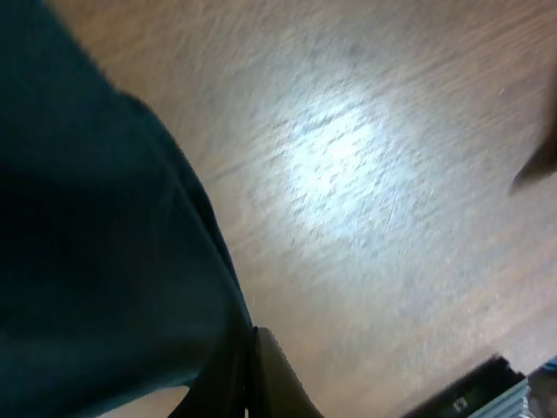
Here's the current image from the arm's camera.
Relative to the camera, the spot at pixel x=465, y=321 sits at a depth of 24.5 cm.
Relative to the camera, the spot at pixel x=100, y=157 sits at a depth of 10.7 cm.
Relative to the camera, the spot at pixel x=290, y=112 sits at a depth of 12.8 cm.
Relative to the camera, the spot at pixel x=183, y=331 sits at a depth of 15.0 cm.
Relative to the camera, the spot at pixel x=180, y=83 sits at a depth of 10.8 cm.
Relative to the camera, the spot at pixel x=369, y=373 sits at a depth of 22.5 cm.
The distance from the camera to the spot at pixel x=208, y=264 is 14.0 cm.
